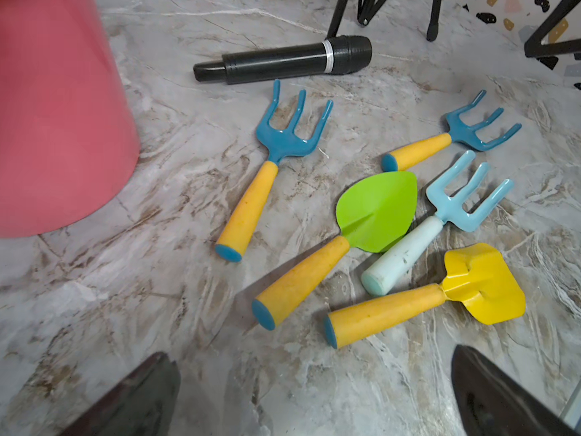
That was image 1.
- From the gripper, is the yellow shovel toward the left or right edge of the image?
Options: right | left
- right
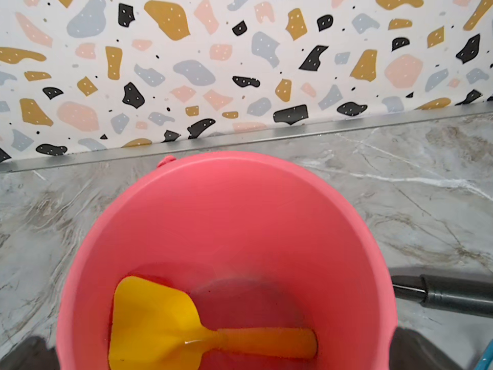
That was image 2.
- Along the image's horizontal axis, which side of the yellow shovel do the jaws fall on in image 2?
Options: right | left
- right
